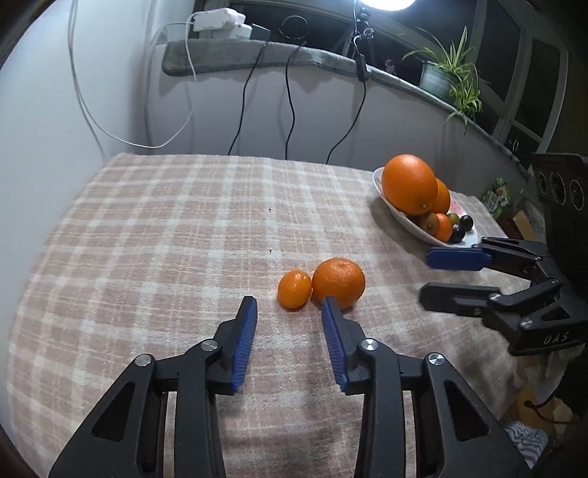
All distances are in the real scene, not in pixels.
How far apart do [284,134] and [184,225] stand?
37.4cm

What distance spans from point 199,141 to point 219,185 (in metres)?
0.286

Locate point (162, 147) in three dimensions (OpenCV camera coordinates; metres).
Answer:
(-0.301, -0.229, 0.438)

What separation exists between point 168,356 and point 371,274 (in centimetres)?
18.0

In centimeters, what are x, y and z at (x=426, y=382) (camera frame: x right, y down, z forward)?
(4.6, 4.7, 5.5)

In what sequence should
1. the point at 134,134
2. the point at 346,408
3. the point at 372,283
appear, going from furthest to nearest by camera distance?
the point at 134,134 > the point at 372,283 > the point at 346,408

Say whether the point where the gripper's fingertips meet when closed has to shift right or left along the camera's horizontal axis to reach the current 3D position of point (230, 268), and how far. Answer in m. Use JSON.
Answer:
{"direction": "left", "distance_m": 0.047}

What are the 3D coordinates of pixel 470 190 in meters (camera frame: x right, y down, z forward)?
(0.713, -0.214, 0.660)

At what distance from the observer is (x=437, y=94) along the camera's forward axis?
17.51 inches

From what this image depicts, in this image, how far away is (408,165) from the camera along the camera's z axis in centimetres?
20.5

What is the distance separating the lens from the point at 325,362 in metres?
0.134

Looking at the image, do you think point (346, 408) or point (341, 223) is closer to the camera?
point (346, 408)

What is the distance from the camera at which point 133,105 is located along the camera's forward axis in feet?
1.005

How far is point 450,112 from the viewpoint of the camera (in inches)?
17.07

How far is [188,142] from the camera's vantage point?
44.5cm

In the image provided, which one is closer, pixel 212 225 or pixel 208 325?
pixel 208 325

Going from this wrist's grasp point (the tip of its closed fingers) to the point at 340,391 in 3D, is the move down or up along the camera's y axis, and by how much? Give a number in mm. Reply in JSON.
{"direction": "down", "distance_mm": 59}

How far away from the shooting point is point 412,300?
0.602 feet

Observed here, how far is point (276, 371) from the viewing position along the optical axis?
0.410ft

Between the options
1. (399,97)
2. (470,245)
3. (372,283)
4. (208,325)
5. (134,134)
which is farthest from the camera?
(399,97)

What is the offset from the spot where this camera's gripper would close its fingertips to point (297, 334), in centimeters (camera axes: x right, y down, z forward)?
(0.6, 2.6, 1.6)

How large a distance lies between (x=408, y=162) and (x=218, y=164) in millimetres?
240

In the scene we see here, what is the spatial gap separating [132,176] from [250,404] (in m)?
0.295

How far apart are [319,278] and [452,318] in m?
0.151

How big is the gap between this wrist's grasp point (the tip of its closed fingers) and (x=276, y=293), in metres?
0.038

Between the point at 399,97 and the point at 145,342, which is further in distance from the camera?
the point at 399,97

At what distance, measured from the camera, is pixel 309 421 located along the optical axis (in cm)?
10.4
